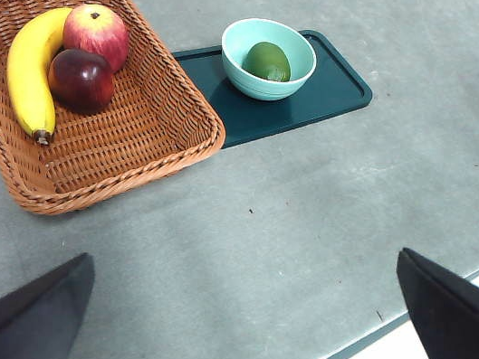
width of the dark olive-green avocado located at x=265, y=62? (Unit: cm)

5.8 cm

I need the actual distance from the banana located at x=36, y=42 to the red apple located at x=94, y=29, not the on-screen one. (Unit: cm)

6.2 cm

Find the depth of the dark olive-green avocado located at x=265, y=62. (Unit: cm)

50.9 cm

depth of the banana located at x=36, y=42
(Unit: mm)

432 mm

